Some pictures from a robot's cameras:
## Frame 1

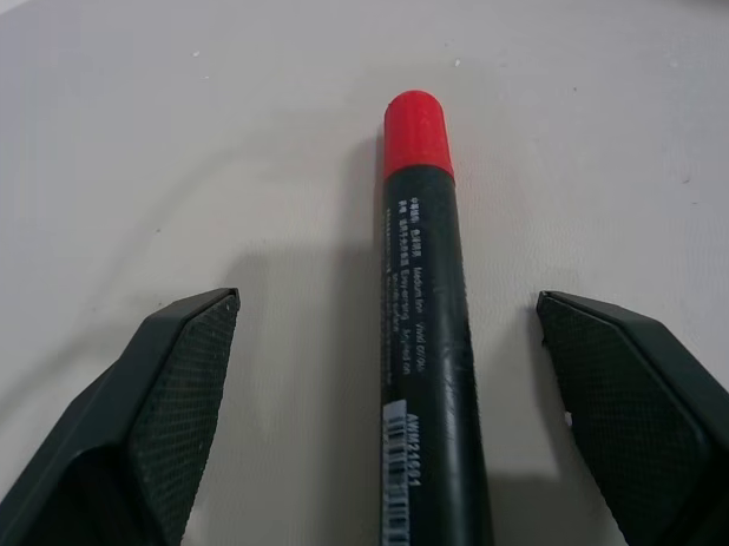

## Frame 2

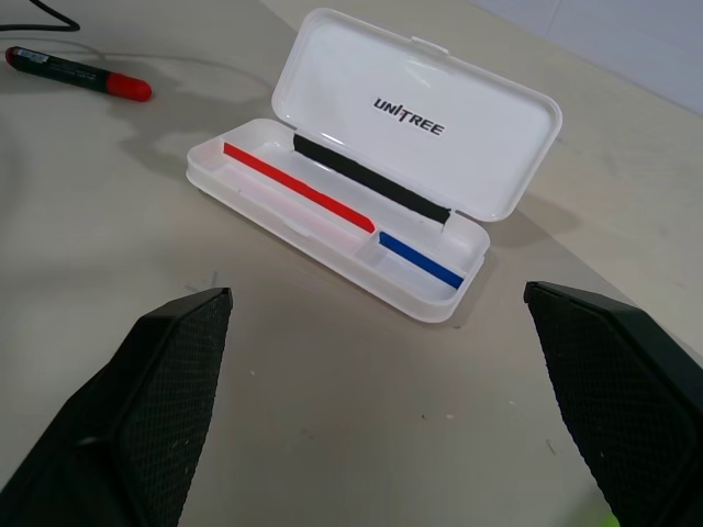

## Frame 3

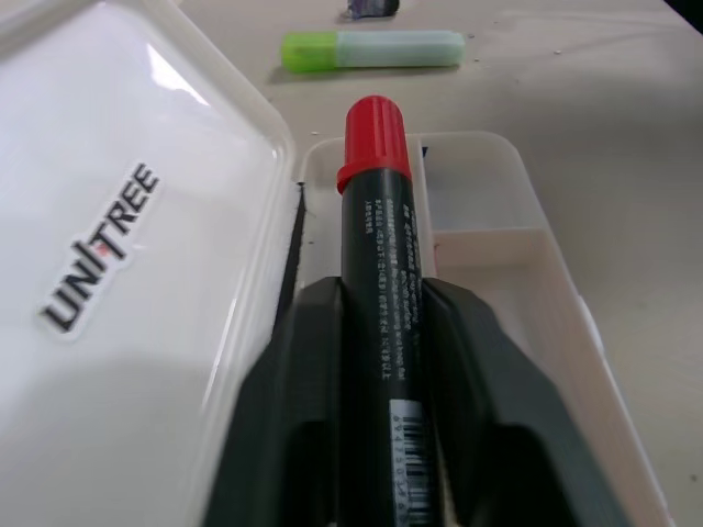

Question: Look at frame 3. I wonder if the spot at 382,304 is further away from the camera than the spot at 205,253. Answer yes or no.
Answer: No.

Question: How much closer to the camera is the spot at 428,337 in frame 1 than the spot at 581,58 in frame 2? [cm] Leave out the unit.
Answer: 54.0

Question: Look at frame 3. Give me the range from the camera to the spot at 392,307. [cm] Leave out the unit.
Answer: 8.4

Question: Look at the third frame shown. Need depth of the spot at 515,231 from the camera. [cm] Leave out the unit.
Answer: 14.5

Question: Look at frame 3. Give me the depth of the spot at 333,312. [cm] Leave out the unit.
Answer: 7.7

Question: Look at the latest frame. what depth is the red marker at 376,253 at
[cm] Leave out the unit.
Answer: 9.3

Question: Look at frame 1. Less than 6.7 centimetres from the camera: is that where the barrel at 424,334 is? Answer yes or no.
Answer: No.

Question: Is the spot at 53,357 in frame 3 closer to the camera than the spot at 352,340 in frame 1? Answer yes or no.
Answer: Yes.

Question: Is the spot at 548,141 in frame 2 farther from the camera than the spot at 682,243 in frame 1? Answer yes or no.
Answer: Yes.

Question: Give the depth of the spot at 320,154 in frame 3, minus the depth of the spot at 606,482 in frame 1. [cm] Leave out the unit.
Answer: 10.8

